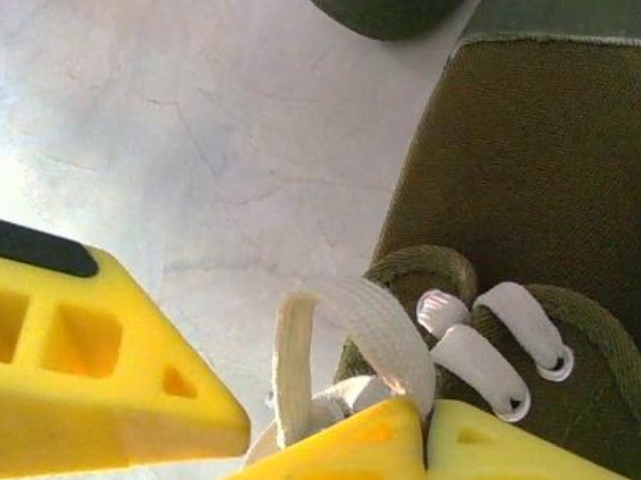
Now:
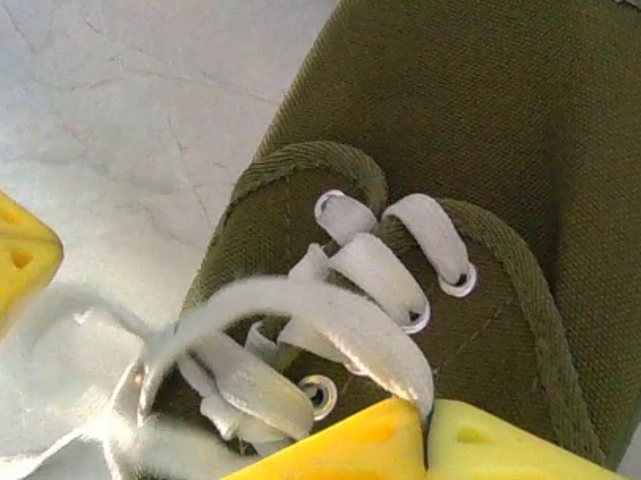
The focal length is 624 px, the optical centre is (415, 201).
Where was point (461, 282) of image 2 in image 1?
[558, 366]
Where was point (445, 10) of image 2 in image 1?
[519, 95]
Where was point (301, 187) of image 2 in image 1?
[403, 290]
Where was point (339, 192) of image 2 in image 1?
[436, 290]
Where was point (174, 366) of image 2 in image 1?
hidden
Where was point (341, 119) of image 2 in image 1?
[438, 215]
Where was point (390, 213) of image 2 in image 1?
[479, 303]
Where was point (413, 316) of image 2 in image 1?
[514, 403]
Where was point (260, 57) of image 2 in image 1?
[385, 152]
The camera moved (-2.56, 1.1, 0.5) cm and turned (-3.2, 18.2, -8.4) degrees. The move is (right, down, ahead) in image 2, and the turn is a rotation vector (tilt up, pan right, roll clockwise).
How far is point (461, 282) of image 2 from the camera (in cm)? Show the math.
Same point in image 1: (558, 366)
Lens distortion: small
Corrected for the turn = (558, 366) rotated by (3.2, -18.2, 8.4) degrees = (335, 331)
Parallax in x = 335 - 461 = -126 px
Pixels from centre = 335 - 415 = -80 px
Depth = (focal length · move right - pixels from centre · move ahead) / parallax = (624 · (-2.56) - (-80) · 0.5) / (-126) = (-1597.44 - (-40)) / (-126) = -1557.44 / (-126) = 12.4 cm
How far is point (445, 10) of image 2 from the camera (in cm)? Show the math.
Same point in image 1: (519, 95)
Lens distortion: small
Corrected for the turn = (519, 95) rotated by (3.2, -18.2, 8.4) degrees = (337, 61)
Parallax in x = 337 - 445 = -108 px
Pixels from centre = 337 - 415 = -78 px
Depth = (focal length · move right - pixels from centre · move ahead) / parallax = (624 · (-2.56) - (-78) · 0.5) / (-108) = (-1597.44 - (-39)) / (-108) = -1558.44 / (-108) = 14.4 cm
